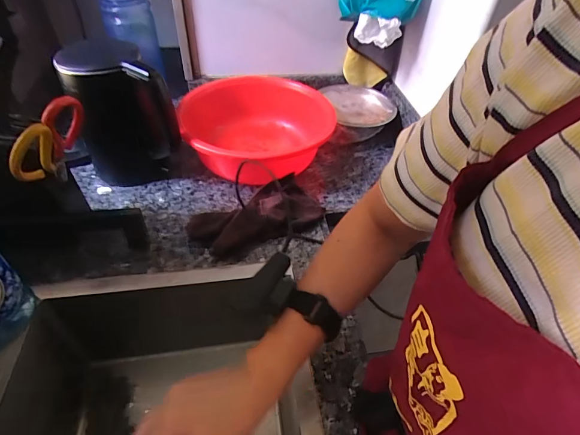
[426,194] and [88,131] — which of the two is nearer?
[426,194]

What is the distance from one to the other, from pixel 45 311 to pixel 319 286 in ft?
1.620

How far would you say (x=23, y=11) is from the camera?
0.759 meters

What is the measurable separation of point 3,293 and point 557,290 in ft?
1.809

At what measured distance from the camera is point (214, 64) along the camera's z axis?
960 mm

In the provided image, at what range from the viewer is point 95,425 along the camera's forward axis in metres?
0.581

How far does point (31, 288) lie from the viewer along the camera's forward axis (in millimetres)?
514

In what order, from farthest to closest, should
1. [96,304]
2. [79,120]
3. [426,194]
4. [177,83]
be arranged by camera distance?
[177,83] > [96,304] > [79,120] > [426,194]

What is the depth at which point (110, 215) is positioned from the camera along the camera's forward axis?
52.0cm

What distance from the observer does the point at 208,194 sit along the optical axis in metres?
0.684

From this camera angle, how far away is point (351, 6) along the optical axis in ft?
2.268

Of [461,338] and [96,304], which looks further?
[96,304]

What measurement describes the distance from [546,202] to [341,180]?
56.9cm

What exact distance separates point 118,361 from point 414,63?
83.5cm

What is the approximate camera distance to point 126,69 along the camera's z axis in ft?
1.791

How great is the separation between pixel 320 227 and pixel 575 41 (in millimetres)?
485

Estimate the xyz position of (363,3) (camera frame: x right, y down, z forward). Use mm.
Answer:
(139, -404, 675)

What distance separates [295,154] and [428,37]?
15.27 inches

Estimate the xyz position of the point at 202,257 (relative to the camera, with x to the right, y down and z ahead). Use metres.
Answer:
(-0.142, 0.065, 0.580)

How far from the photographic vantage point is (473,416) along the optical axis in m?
0.180

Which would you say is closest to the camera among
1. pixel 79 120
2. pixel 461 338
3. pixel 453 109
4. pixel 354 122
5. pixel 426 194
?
pixel 461 338

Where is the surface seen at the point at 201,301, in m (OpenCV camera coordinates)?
(-0.170, 0.161, 0.682)

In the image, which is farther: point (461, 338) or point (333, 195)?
point (333, 195)
